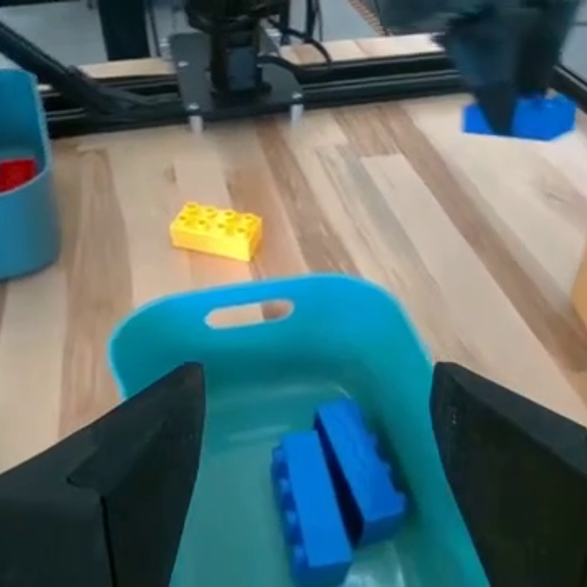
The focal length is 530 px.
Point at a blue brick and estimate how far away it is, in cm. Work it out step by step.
Position in the image: (372, 504)
Edge pixels: (341, 400), (384, 539)
Apparent size = √((384 - 341)² + (539 - 400)²) = 145 px
True size ≈ 6.9 cm
Distance from the camera = focal length · true size / apparent size = 530 · 6.9 / 145 = 25.2 cm
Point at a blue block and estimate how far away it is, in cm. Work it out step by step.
Position in the image: (312, 520)
Edge pixels: (281, 516), (337, 504)
Apparent size = √((337 - 281)² + (516 - 504)²) = 57 px
True size ≈ 2.7 cm
Distance from the camera = focal length · true size / apparent size = 530 · 2.7 / 57 = 25.1 cm
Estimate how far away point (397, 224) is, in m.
0.435
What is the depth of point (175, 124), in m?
0.550
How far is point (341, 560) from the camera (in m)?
0.222
